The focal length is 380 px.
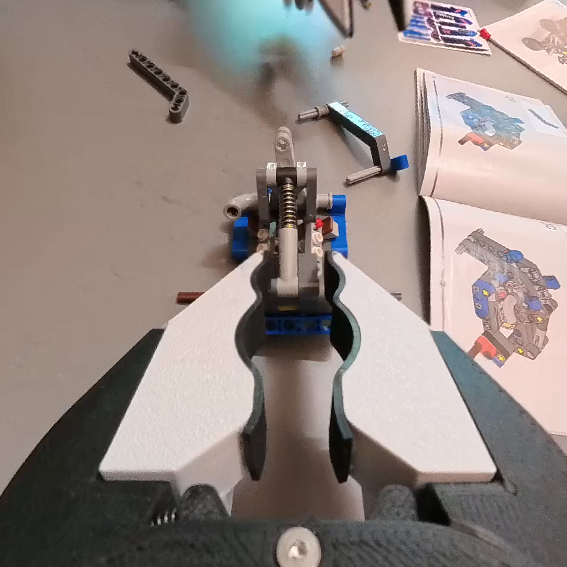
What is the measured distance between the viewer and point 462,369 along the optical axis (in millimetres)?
81

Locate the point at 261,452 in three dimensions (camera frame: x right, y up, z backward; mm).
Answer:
(-5, -37, -82)

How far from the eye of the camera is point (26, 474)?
63mm

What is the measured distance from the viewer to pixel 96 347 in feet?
0.538

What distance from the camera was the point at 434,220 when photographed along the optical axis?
207mm

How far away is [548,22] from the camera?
0.362 metres

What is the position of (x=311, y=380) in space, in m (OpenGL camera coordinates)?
(0.013, -0.044, -0.168)

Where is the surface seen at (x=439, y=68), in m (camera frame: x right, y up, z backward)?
(0.128, 0.174, -0.306)

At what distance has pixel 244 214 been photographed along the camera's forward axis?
0.630 ft

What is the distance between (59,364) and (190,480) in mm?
122

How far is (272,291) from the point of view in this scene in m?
0.143

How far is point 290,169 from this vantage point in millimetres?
151

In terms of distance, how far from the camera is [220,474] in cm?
6.9

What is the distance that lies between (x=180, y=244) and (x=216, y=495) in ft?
0.496
